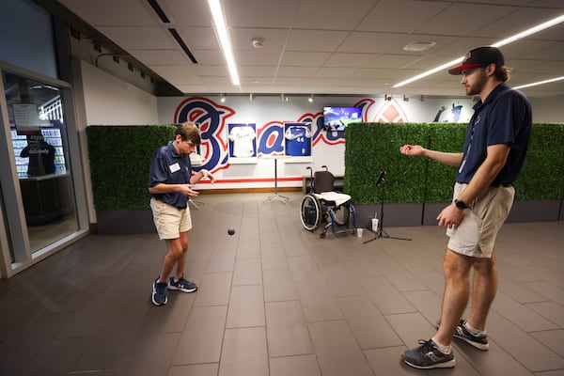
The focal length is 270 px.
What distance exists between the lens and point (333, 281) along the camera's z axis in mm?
2666

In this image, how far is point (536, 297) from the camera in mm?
2348

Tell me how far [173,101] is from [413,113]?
22.3 ft

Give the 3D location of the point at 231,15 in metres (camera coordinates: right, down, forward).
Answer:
(-0.52, -1.77, 2.73)

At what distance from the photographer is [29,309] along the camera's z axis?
2.25m

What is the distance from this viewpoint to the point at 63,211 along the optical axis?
15.1ft

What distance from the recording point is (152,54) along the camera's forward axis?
382 centimetres

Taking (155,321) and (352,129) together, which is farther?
(352,129)

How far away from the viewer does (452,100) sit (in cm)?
784

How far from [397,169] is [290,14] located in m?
2.78

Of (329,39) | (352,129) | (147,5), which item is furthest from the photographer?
(352,129)

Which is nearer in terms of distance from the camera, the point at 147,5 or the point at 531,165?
the point at 147,5

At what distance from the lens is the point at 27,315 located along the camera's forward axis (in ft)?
7.13

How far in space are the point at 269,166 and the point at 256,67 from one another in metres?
3.40

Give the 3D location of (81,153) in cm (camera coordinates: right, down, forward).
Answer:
(-293, -50, 388)

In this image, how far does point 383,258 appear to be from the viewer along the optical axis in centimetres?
319

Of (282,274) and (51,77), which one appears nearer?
(282,274)

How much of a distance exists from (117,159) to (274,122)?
4.31 metres

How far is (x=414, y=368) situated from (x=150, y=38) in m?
4.15

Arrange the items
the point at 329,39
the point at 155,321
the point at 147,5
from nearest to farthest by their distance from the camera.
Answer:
the point at 155,321
the point at 147,5
the point at 329,39

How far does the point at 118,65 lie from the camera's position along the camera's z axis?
5148mm

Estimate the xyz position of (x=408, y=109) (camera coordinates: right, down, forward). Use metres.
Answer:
(3.70, -2.30, 7.78)

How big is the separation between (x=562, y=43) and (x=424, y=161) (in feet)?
7.35
